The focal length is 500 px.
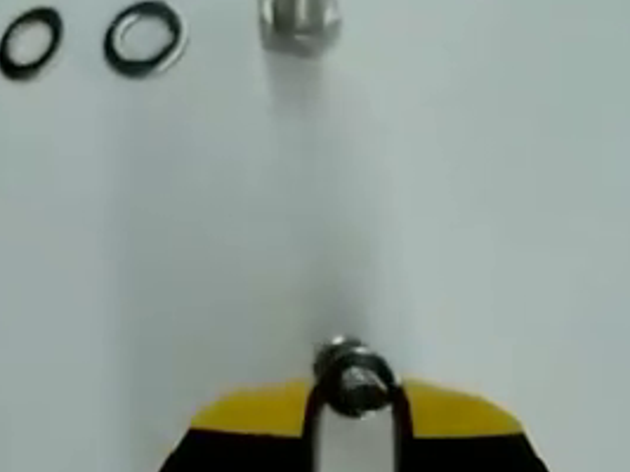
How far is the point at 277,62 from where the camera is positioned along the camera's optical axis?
0.180 metres

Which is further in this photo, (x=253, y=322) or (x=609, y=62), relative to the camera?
(x=609, y=62)

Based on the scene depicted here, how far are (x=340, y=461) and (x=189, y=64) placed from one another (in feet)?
0.504

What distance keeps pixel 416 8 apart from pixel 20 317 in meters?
0.197

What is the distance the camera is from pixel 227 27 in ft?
0.597

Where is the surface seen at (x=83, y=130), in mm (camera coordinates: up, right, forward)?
(37, -89, 174)

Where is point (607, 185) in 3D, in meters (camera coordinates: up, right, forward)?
(0.017, 0.118, 0.178)

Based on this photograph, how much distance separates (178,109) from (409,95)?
0.087 metres

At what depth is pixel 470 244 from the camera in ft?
0.565

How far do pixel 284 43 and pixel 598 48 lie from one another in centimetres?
14.0

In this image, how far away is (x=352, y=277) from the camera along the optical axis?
169mm

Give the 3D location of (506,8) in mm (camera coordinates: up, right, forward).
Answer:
(96, 82, 188)

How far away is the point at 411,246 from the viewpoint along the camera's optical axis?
171 mm

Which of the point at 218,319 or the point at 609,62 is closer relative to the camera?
the point at 218,319

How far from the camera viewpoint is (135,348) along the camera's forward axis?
0.163 m

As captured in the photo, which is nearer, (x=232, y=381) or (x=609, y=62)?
(x=232, y=381)

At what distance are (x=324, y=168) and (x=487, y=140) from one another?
2.47 inches

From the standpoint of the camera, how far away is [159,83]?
0.177m

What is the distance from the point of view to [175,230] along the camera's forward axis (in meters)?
0.170

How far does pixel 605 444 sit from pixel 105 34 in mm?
260

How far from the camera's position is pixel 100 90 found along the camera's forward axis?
0.579 feet
